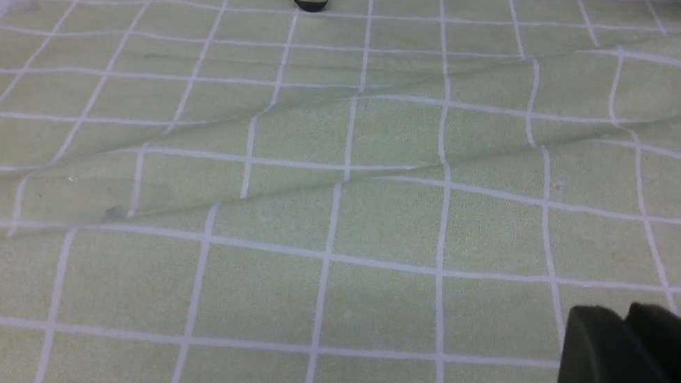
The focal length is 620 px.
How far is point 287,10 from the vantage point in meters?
0.42

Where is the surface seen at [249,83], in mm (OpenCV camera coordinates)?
(-52, -62, 364)

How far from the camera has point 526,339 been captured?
241 millimetres

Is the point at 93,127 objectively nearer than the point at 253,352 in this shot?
No

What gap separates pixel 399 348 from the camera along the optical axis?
239 mm

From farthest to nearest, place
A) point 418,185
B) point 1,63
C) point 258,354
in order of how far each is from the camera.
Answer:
point 1,63 > point 418,185 > point 258,354

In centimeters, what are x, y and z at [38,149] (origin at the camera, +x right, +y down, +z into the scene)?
(-15.1, -2.1, 32.5)

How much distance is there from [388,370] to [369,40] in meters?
0.23

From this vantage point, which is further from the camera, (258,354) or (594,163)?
(594,163)

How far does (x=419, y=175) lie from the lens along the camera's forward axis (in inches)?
12.00

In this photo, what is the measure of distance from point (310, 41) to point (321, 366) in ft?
0.74

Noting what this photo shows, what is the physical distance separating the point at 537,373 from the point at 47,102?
0.942 ft

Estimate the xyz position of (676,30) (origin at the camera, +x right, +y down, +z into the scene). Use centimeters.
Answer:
(21.9, -10.5, 39.9)

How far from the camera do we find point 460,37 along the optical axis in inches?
15.65

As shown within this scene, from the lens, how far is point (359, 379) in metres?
0.23

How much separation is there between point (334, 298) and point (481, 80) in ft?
0.56

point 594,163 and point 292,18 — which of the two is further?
point 292,18

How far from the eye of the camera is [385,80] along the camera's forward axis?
0.36m

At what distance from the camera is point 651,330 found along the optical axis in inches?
3.99

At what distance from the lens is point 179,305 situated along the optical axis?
25.5 centimetres

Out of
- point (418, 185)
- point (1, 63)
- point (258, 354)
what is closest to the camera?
point (258, 354)

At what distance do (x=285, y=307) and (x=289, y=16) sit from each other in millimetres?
230

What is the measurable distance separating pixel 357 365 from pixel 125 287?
101 mm
